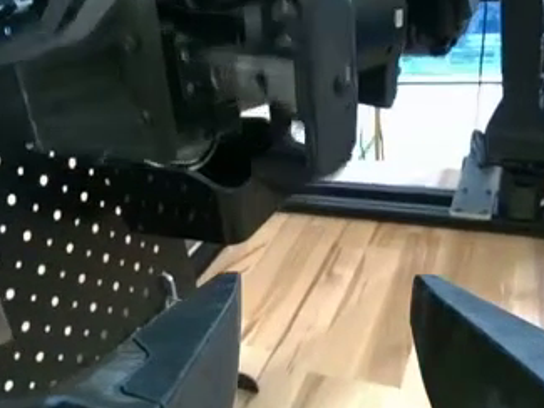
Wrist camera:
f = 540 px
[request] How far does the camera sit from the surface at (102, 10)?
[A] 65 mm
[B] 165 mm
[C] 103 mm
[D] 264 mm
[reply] B
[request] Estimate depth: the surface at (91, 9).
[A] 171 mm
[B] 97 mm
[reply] A
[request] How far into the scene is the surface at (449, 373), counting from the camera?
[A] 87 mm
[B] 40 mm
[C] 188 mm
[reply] A
